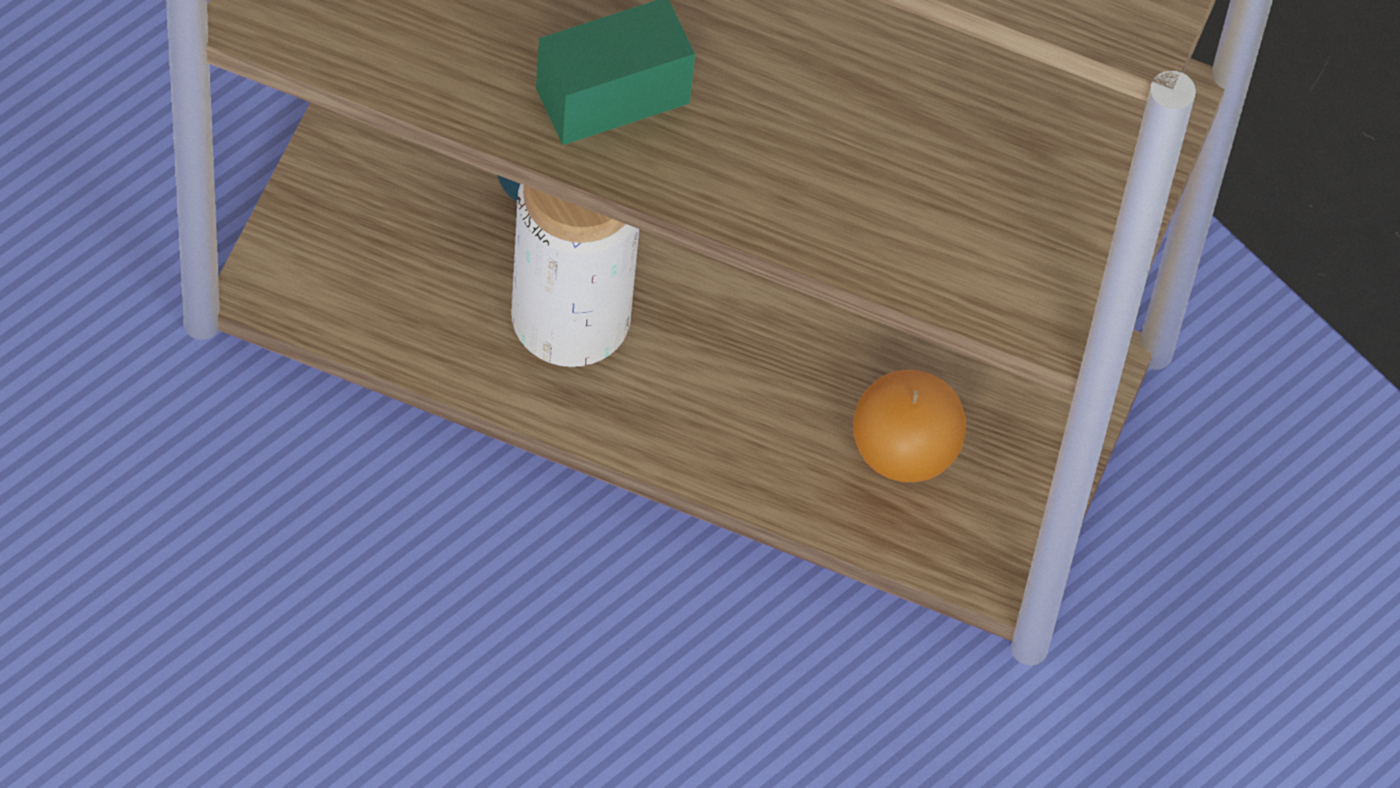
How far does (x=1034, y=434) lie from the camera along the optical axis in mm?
2947

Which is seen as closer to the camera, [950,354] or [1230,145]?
[1230,145]

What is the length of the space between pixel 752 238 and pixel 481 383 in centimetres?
31.3

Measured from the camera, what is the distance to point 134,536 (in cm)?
290.5

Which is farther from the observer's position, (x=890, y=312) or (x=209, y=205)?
(x=209, y=205)

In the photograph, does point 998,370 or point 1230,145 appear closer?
point 1230,145

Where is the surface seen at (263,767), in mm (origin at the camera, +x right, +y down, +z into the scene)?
(-229, 196, 2845)

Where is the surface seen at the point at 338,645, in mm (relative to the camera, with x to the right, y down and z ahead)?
(-192, 134, 2881)

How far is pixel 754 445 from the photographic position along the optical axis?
2934mm

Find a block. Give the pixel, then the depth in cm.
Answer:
[614, 70], 266.0 cm

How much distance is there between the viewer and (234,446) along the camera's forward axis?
2934 mm

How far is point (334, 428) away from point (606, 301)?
17.2cm

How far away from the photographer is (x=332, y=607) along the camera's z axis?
289.2 centimetres

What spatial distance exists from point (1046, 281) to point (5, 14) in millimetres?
700

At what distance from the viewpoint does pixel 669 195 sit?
2683 mm

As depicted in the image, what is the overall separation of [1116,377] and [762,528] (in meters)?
0.345

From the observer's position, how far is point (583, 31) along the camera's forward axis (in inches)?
105.09

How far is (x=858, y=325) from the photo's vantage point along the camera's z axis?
297.3cm
